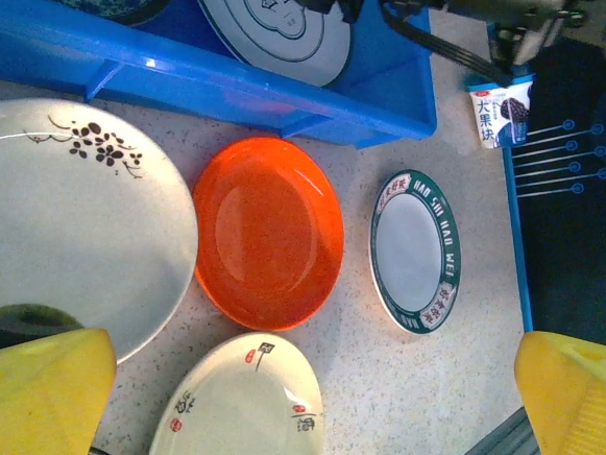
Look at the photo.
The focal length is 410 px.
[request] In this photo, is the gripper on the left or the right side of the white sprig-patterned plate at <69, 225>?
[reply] right
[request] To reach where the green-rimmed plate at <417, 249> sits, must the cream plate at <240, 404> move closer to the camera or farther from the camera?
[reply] farther
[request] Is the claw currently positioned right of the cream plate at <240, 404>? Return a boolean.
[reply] True
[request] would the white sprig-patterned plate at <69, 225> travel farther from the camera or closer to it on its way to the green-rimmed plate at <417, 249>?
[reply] farther
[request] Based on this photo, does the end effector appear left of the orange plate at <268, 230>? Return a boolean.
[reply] False
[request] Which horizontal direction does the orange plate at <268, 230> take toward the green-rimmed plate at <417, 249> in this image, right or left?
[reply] right
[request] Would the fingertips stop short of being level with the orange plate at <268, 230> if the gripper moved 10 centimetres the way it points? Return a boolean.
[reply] True
